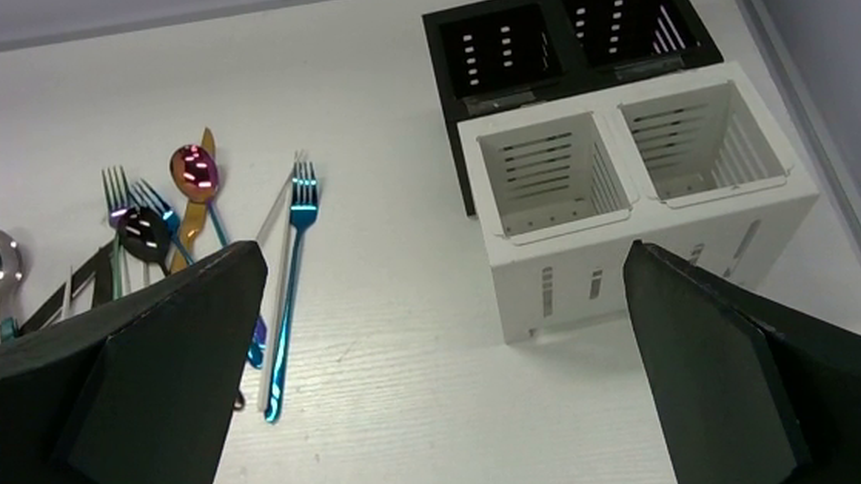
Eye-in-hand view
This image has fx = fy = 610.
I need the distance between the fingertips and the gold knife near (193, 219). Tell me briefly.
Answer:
0.447 m.
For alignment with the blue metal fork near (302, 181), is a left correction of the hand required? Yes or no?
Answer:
yes
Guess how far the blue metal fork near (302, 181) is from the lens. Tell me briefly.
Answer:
About 0.539 m from the camera.
